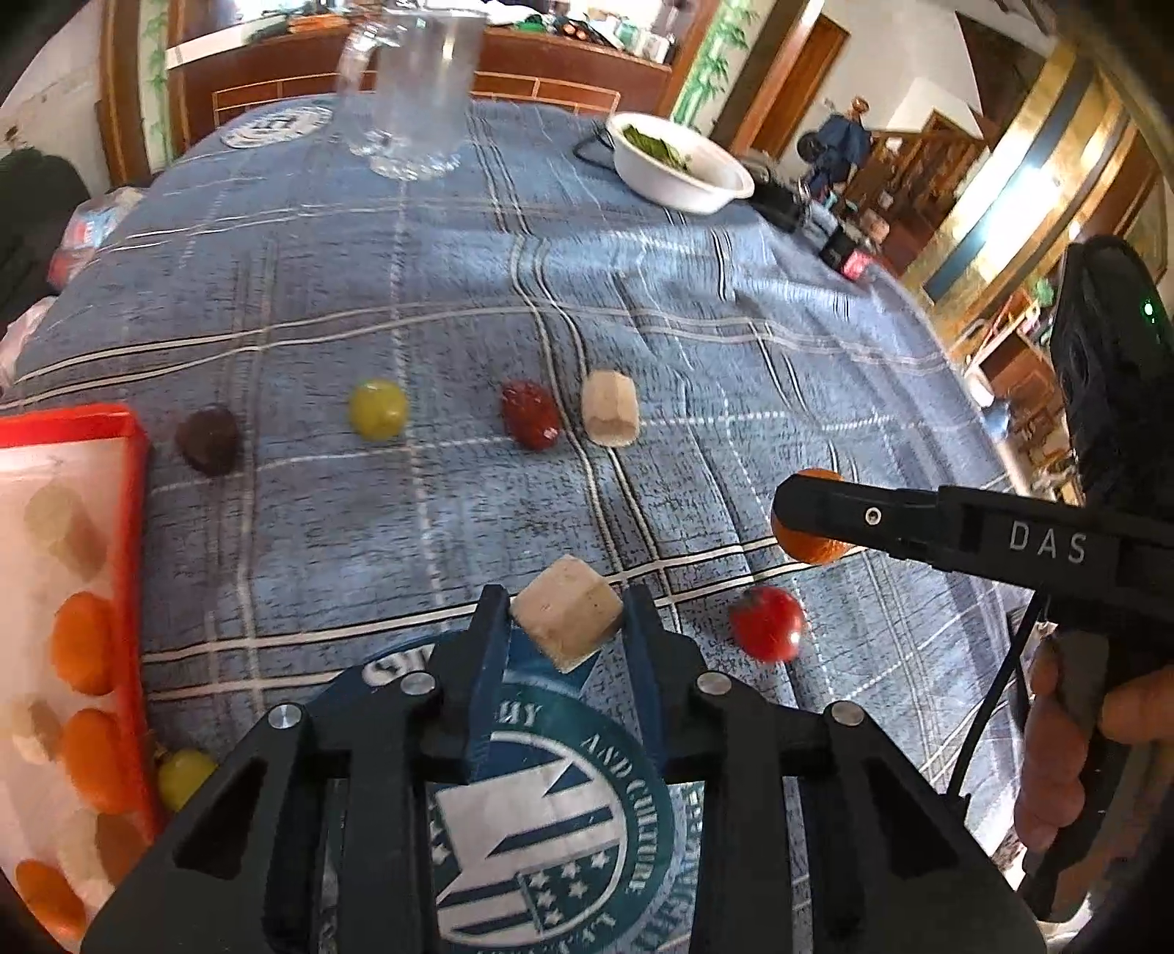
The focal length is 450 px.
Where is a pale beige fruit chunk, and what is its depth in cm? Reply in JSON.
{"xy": [567, 613], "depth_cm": 11.0}
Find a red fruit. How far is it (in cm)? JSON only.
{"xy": [530, 415], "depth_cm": 18.2}
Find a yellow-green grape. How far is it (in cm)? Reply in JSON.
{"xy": [376, 409], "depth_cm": 16.1}
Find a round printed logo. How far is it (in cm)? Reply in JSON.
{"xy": [551, 808], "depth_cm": 12.3}
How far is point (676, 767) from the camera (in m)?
0.07
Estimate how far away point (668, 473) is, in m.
0.20
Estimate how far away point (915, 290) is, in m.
1.62
